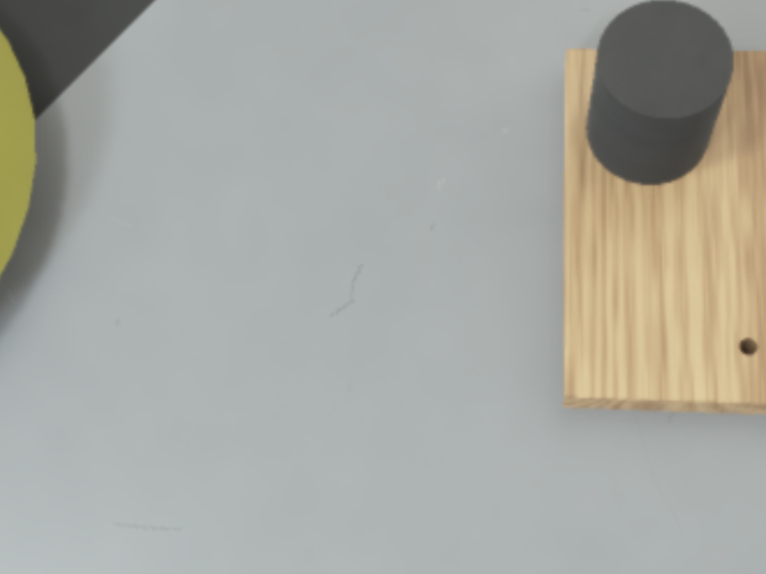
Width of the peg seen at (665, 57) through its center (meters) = 0.035
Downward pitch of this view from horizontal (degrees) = 70
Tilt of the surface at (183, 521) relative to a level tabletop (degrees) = 0
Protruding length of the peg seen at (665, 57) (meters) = 0.041
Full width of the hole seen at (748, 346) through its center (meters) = 0.005
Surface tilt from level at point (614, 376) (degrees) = 0
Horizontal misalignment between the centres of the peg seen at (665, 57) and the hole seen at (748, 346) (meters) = 0.068
